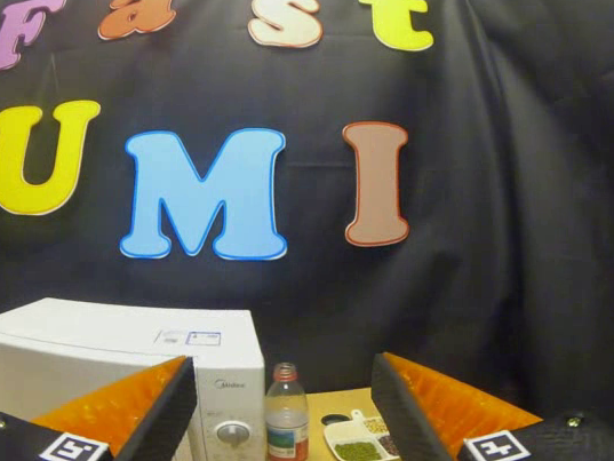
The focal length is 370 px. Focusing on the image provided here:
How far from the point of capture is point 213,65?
30.52 inches

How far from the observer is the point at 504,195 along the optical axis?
0.738 metres

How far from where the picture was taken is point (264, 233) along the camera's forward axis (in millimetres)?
757

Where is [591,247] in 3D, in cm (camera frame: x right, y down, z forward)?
(51.4, 4.3, 53.4)

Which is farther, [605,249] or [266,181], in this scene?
[266,181]

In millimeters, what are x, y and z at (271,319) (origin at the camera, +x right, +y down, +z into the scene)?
(-72, 212, 753)

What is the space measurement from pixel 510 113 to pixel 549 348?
22.45 inches

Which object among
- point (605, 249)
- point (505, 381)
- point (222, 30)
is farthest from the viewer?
point (222, 30)

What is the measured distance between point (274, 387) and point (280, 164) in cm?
51.4

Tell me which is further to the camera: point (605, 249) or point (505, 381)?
point (505, 381)

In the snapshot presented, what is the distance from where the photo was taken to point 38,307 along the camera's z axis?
489 millimetres

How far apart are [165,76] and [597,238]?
0.987 metres

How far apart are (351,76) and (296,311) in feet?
2.030

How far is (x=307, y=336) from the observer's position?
761 millimetres

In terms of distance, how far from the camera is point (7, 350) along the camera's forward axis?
11.97 inches

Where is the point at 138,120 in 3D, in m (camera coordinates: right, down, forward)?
(-0.378, -0.281, 0.751)

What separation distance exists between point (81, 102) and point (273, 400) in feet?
2.760

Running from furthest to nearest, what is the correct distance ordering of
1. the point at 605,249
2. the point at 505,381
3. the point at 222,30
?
the point at 222,30
the point at 505,381
the point at 605,249

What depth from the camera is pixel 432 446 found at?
0.082 meters

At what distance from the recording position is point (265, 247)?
0.756 metres

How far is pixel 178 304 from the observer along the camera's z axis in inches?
28.91

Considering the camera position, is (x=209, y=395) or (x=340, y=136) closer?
(x=209, y=395)

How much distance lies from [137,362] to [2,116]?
2.877 feet
